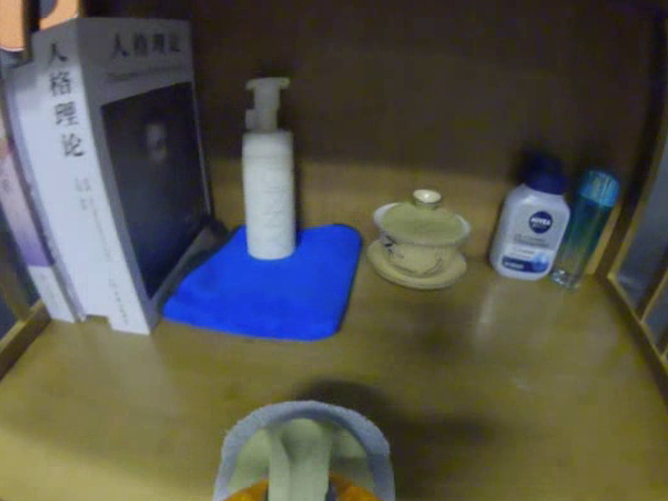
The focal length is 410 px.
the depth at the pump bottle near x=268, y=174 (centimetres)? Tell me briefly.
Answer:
The pump bottle near x=268, y=174 appears at a camera distance of 33.6 centimetres.
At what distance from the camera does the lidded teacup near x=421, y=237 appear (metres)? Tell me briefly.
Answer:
The distance between the lens and the lidded teacup near x=421, y=237 is 0.315 metres.
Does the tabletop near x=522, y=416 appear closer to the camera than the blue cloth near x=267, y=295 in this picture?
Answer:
yep
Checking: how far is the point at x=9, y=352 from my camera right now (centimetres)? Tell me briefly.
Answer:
From where the picture was taken, the point at x=9, y=352 is about 23.9 centimetres away.
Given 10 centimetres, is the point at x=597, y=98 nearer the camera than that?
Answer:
nope
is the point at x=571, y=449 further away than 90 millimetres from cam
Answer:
yep
